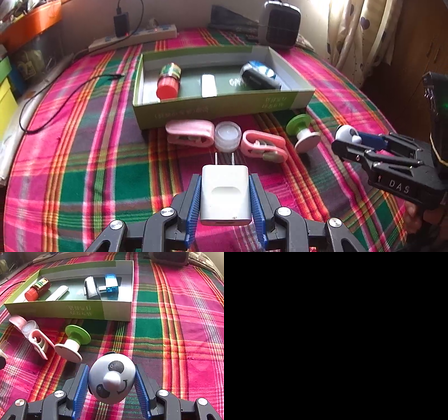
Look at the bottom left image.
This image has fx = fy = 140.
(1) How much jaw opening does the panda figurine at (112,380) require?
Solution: 3.8 cm.
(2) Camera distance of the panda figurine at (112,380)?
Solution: 9.9 cm.
